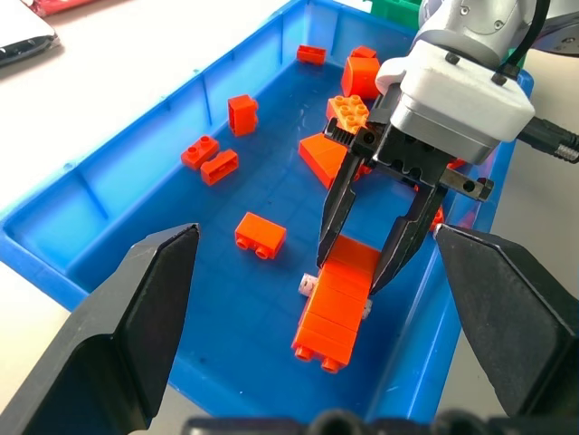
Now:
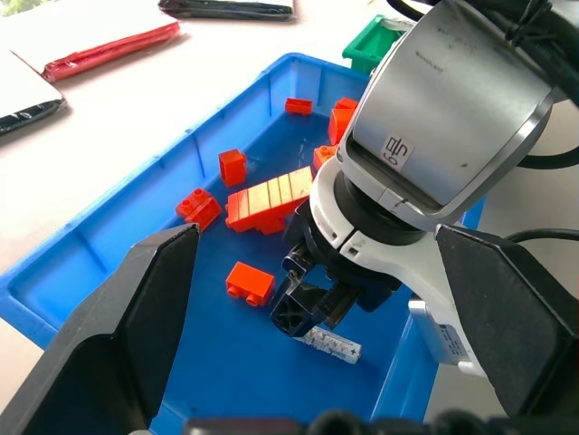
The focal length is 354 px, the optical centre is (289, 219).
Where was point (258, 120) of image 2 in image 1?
[269, 65]
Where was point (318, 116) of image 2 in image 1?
[331, 66]
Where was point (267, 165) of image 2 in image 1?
[277, 115]
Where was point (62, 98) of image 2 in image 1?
[55, 34]
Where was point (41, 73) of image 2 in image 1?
[30, 6]
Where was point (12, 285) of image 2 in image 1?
[8, 225]
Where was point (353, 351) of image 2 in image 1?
[363, 307]
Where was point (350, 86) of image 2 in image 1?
[368, 33]
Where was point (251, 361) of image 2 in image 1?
[261, 313]
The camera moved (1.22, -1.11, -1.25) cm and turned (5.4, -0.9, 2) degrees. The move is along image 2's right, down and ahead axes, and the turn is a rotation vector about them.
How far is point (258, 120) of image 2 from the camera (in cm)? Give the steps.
Match in image 1: (269, 65)
Lens distortion: small
Corrected for the turn = (269, 65) rotated by (-5.4, 0.9, -2) degrees = (271, 104)
Disparity in y = 104 - 120 = -16 px
Pixels from centre = 104 - 219 = -115 px
Depth = (focal length × move down - pixels from centre × move ahead) / disparity = (354 × (-1.11) - (-115) × (-1.25)) / (-16) = (-392.94 - 143.75) / (-16) = -536.69 / (-16) = 33.5 cm
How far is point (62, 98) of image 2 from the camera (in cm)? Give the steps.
Match in image 1: (55, 34)
Lens distortion: too large to triangulate
Depth by eye ≈ 36.9 cm
